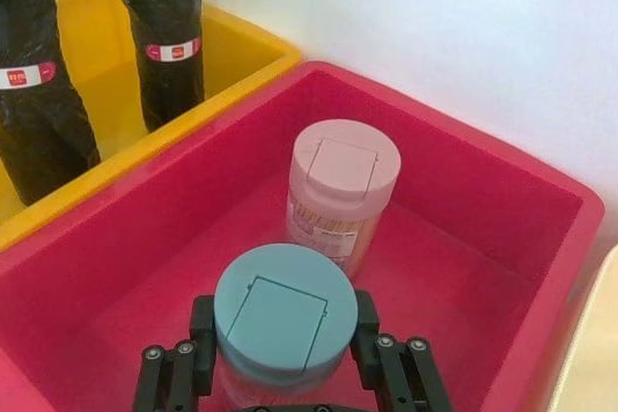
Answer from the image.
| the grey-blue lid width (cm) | 5 |
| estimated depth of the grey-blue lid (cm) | 15 |
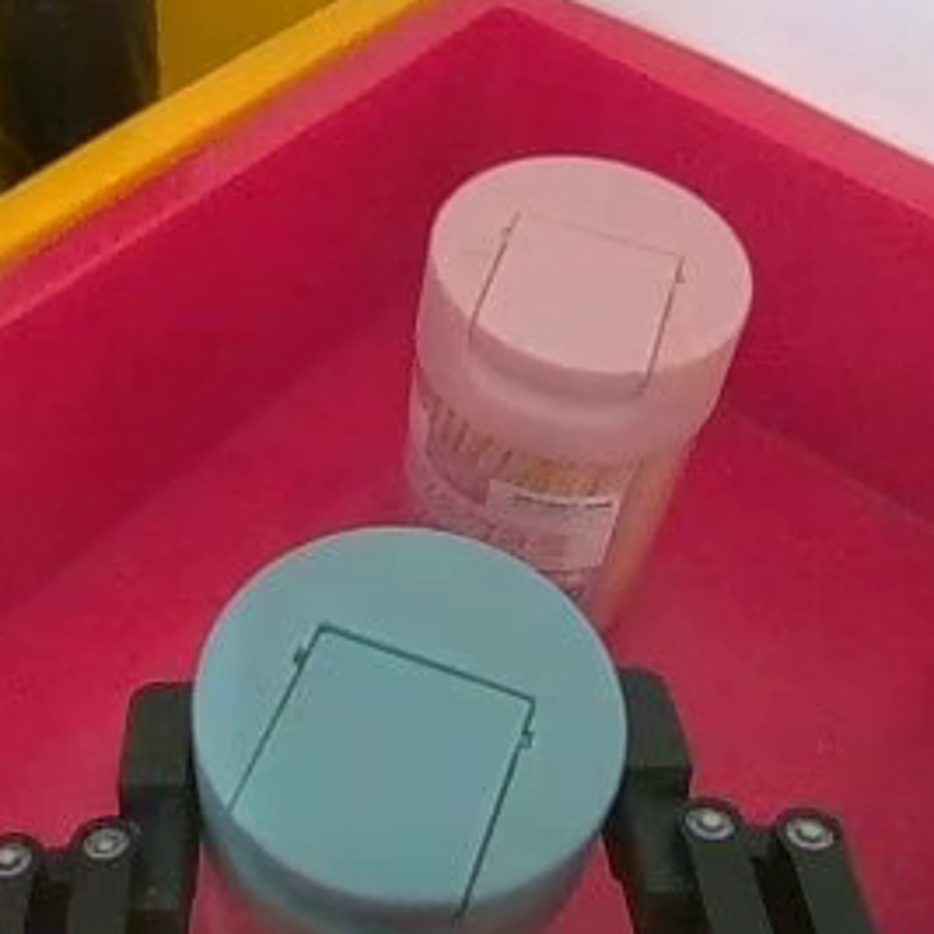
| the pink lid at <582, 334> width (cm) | 5 |
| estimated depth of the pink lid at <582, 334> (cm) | 20 |
